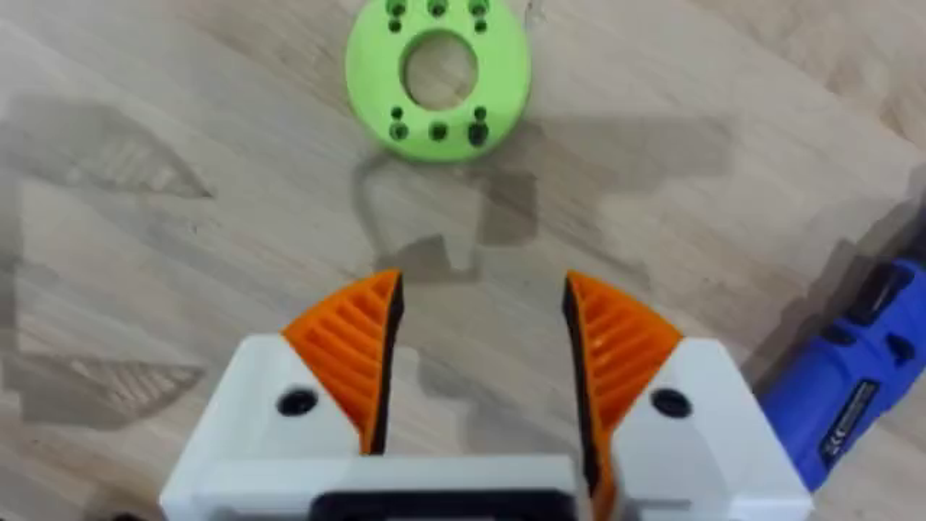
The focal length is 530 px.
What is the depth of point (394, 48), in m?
0.246
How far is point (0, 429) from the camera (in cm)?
30.5
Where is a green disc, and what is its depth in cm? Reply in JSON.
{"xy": [452, 135], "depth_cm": 25.4}
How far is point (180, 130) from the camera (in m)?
0.270
